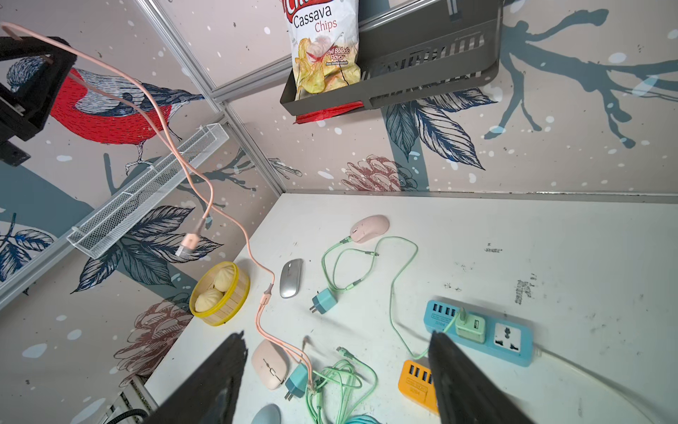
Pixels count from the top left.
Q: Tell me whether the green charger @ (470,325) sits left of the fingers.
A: No.
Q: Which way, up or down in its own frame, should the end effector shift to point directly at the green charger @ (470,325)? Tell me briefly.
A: Go down.
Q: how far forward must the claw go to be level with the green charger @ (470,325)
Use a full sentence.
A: The remaining forward travel before the fingers are even with the green charger @ (470,325) is 7.6 in.
